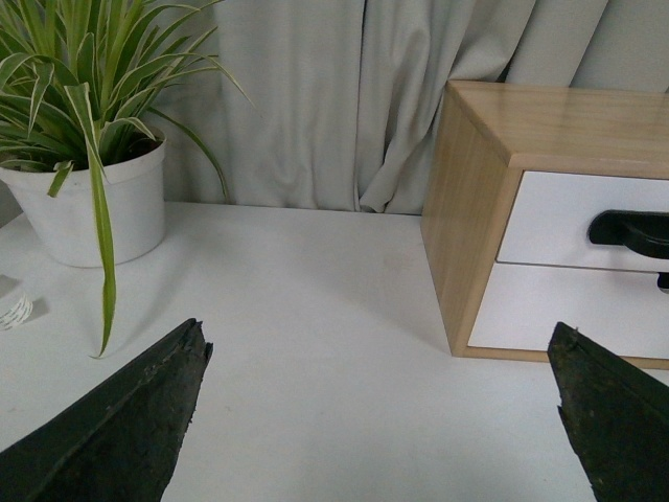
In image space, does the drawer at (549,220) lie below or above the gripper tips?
Above
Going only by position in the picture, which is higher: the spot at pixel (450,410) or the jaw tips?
The jaw tips
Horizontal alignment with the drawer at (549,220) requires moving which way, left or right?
Right
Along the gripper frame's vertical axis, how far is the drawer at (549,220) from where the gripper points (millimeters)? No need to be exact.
Down 63 mm
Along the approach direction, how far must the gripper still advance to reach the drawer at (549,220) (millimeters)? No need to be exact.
Approx. 206 mm
